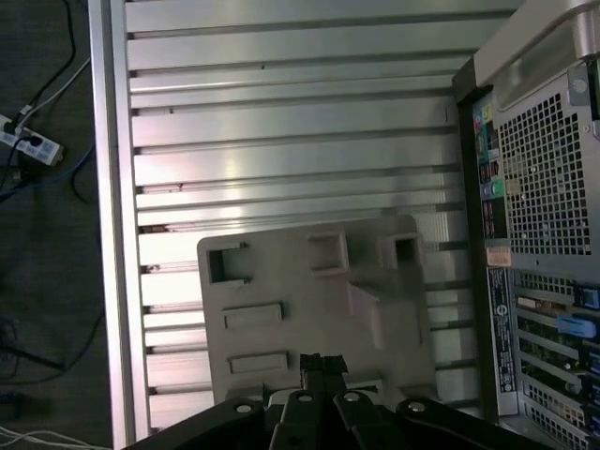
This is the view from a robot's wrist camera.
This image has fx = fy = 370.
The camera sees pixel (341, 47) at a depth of 0.379m.
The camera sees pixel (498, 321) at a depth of 0.354m.
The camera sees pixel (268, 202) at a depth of 0.372m.
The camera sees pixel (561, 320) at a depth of 0.248m.
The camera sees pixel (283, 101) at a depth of 0.377m.
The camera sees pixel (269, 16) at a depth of 0.378m.
